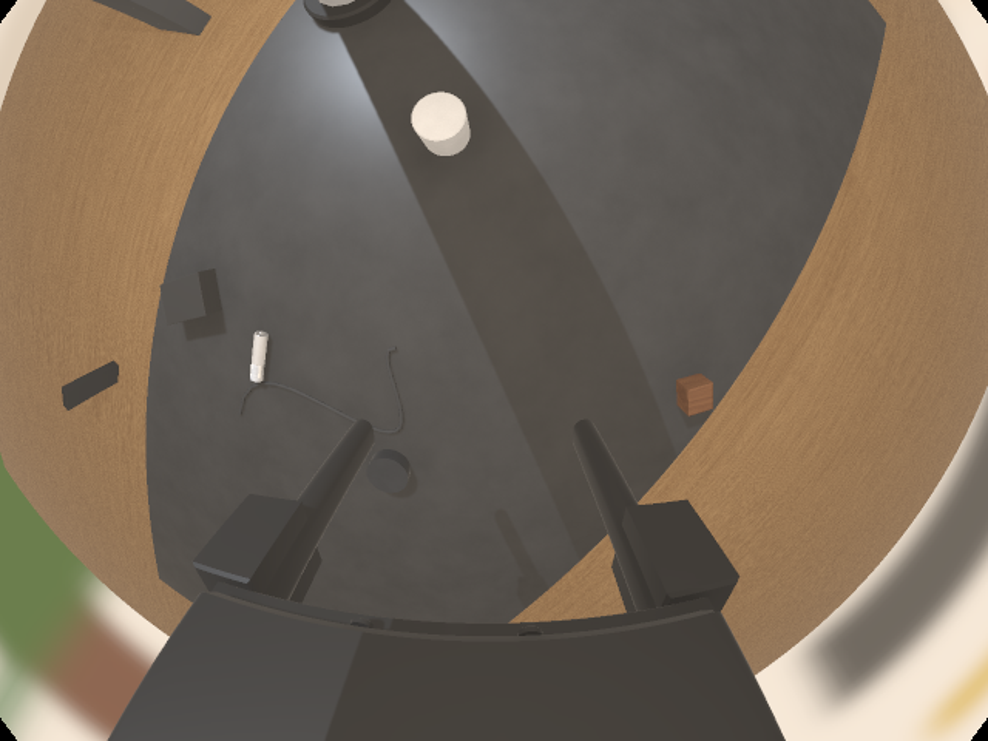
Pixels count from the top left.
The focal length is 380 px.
Looking at the image, does the cylinder sit to the right of the end effector?
No.
Is the battery on the gripper's right or left side?
Left.
Between the block at 695,394 and the block at 190,297, which lies closer to the gripper fingers?
The block at 695,394.
if the hand moves 200 mm straight ahead, does it still fall short of the cylinder
No.
How far ahead, along the approach direction, is the spot at 658,125 from the gripper fingers?
About 158 mm.
